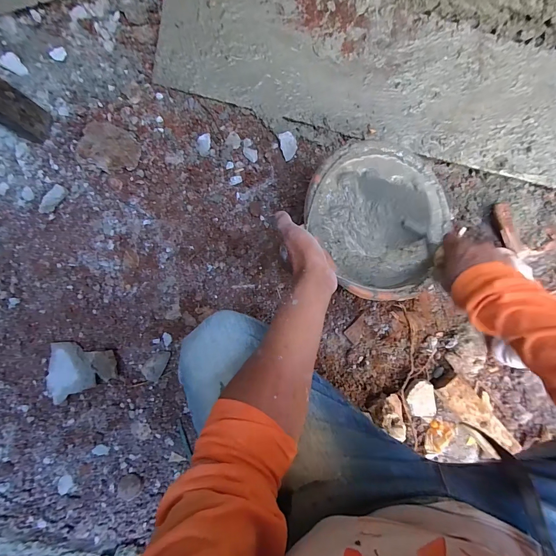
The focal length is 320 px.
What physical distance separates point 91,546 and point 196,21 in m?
0.99

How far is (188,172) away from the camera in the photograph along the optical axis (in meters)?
0.63

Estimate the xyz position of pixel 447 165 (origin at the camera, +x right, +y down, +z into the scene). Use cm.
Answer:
(37.6, -25.0, 70.1)

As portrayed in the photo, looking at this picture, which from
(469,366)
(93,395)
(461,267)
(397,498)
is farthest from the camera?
(469,366)

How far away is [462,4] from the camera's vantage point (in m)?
0.60

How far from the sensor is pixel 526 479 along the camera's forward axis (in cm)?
33.6

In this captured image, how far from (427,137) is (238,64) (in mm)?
412

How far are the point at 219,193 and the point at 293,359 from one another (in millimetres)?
415

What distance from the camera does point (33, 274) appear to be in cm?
62.1

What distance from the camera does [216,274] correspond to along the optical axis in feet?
2.10

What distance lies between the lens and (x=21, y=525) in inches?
22.29

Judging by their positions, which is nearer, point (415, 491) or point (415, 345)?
point (415, 491)

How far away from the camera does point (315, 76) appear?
634 millimetres

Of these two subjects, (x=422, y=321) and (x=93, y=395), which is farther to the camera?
(x=422, y=321)

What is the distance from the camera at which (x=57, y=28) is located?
61.8 cm

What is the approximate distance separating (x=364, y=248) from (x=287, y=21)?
478mm

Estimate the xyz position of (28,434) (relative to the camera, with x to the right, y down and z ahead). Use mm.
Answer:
(-480, 301, 610)

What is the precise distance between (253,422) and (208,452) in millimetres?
46

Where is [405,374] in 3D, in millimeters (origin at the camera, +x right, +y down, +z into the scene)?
(276, 208, 684)

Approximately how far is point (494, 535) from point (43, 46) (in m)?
1.02

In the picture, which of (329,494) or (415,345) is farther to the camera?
(415,345)

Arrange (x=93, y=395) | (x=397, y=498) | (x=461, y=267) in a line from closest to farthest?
(x=397, y=498) → (x=461, y=267) → (x=93, y=395)

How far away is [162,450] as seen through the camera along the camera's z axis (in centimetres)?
62.1
